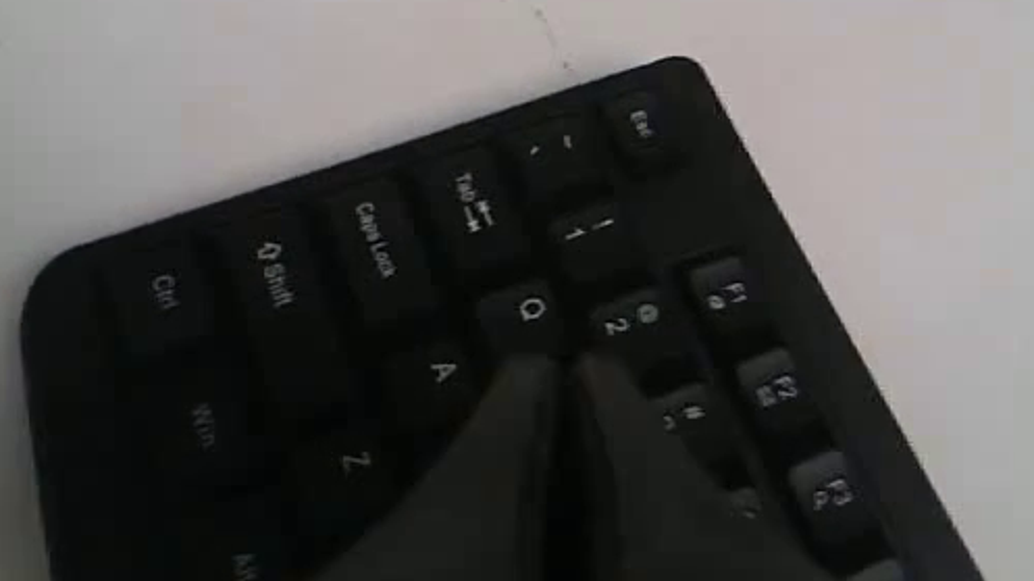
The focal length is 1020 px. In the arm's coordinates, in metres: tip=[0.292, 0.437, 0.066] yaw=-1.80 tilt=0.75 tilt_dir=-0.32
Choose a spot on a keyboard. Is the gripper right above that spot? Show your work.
Keyboard: at (252, 365)
Where the gripper would land: (508, 529)
Gap right in the image ~ -0.046 m
Gap up in the image ~ 0.024 m
Image right, in the arm's axes = (cos(yaw), sin(yaw)) = (cos(-1.80), sin(-1.80)) = (-0.227, -0.974)
Image up, in the arm's axes = (-sin(yaw), cos(yaw)) = (0.974, -0.227)
Move = gap right * image right + gap up * image up = -0.046 * (-0.227, -0.974) + 0.024 * (0.974, -0.227) = (0.034, 0.039) m
Target = tip + move = (0.292, 0.437) + (0.034, 0.039) = (0.326, 0.476) m
Length of the move = sqrt(0.034**2 + 0.039**2) = 0.052 m
Lined up (within 0.02 m)? 0.052 >= 0.02, so no
